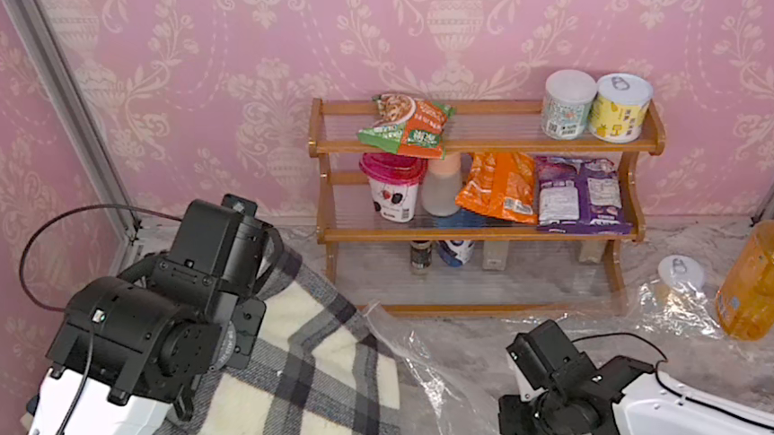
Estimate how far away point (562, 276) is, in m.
1.17
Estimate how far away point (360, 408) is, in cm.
82.4
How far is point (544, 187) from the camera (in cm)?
103.4
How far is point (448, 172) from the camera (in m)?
0.97
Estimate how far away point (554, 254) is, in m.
1.18
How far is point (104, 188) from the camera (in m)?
1.17
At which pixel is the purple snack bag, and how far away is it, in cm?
(579, 194), 101.3 cm
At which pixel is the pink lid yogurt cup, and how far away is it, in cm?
(394, 180), 95.0 cm
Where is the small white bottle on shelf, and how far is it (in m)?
(442, 178), 0.978 m
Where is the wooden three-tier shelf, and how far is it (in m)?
(419, 171), 0.942 m
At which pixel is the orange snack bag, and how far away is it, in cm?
(498, 184), 102.2 cm
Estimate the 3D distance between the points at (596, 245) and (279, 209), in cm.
57.8
